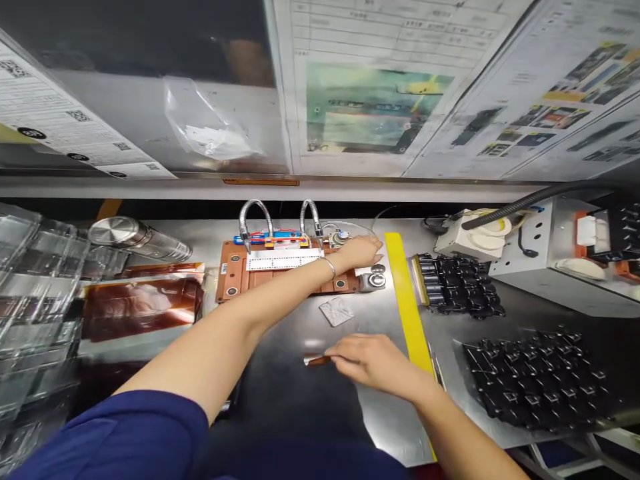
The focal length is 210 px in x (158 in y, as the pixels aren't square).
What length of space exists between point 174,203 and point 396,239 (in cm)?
164.0

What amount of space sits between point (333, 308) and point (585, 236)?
2.025 feet

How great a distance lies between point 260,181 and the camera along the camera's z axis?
421 mm

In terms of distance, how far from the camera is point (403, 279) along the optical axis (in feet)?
1.871

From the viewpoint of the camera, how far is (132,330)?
0.501m

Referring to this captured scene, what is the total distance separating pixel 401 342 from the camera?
0.506 meters

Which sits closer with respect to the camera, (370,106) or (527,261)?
(370,106)

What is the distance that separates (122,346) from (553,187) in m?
1.006

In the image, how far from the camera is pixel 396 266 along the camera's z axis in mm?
582

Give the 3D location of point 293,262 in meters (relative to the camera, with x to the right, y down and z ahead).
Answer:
(-0.057, 0.067, 0.470)

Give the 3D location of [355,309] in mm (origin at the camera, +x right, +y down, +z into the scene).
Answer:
(92, 233, 530)

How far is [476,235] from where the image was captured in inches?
20.57

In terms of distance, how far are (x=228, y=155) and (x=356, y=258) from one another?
300 mm

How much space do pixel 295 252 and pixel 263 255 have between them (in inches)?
2.86

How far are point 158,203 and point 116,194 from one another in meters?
1.182

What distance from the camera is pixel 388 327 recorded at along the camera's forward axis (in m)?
0.518

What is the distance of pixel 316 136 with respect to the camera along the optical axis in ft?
0.968

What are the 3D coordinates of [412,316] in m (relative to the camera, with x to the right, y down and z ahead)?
(0.241, 0.262, 0.530)

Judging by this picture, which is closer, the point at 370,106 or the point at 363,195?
the point at 370,106

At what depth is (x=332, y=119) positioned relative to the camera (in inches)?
10.58
